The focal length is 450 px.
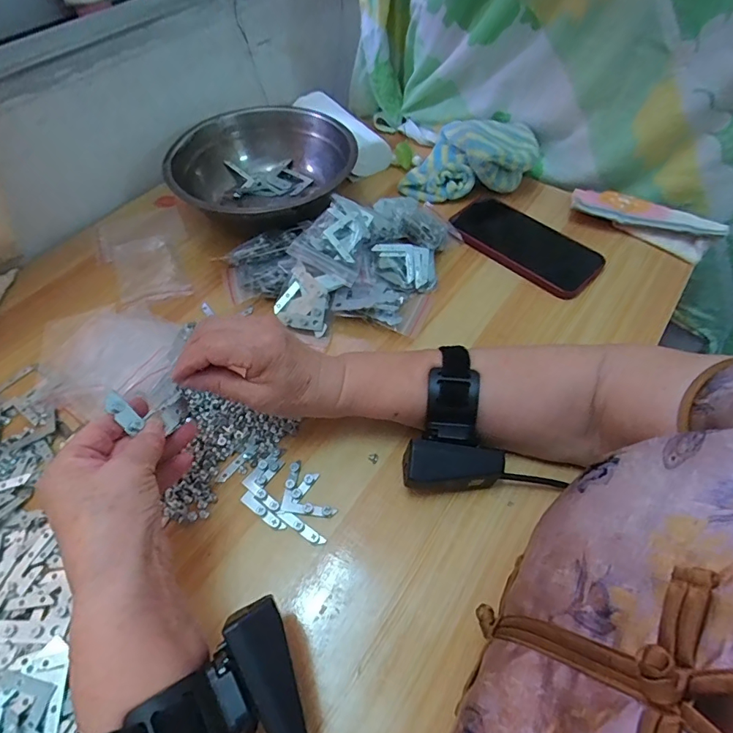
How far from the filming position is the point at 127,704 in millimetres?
198

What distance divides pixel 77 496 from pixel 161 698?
106 millimetres

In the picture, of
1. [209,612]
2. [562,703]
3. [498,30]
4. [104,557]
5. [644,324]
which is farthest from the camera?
[498,30]

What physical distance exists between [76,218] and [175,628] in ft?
1.704

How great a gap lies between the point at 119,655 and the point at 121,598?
24 mm

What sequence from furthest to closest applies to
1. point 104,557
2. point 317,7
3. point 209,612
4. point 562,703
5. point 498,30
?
point 317,7 > point 498,30 > point 209,612 > point 104,557 > point 562,703

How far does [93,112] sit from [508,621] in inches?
25.19

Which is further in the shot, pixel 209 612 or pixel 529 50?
pixel 529 50

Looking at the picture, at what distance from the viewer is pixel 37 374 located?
0.413 m

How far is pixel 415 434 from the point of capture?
36.1cm

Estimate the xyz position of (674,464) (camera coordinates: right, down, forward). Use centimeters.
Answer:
(14.3, 4.6, 20.9)

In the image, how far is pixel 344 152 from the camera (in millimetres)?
550

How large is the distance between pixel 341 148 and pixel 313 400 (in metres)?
0.374

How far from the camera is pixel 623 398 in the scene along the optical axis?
11.55 inches

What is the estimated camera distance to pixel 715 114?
0.469 meters

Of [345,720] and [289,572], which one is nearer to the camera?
[345,720]

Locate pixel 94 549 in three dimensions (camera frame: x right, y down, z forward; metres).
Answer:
(-0.134, 0.090, 0.220)

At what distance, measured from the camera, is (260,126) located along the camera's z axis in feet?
1.879

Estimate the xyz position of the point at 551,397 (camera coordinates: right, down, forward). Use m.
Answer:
(0.130, 0.022, 0.316)

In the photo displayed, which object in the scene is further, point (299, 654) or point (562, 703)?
point (299, 654)

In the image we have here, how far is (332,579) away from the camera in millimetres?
311

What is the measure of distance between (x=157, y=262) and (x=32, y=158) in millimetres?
171

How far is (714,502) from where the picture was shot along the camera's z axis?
18.3 cm
